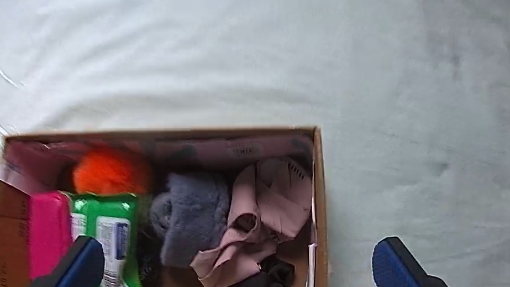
### If you stood in front of the camera, facing it, which way, right or left, would you turn your head to look straight at the orange pompom?
right

### If you covered the half of the photo that does show the orange pompom, which half would stay visible, left or right?
right

### Turn the image a quarter turn counterclockwise. Which of the orange pompom or the green packet seen at x=110, y=219 would then be further right?
the green packet

